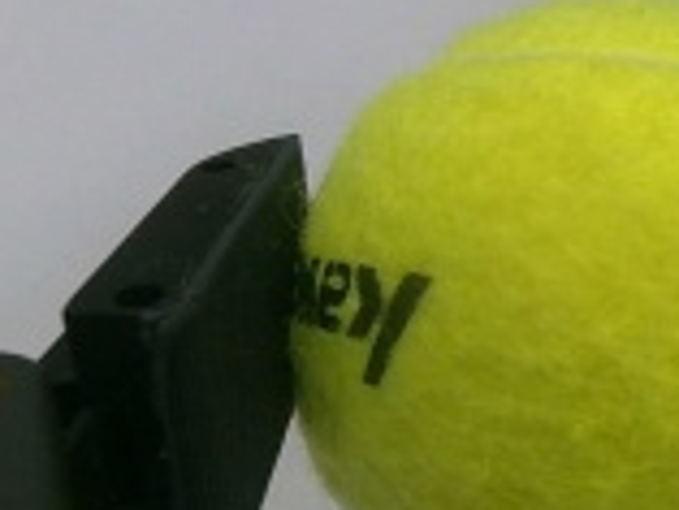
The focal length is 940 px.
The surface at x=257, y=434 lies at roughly 9.6 cm from the camera.
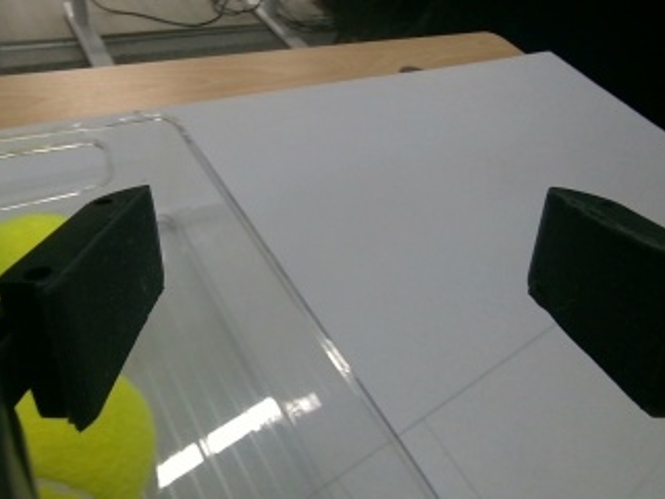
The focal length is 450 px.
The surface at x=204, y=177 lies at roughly 21.9 cm from the camera.
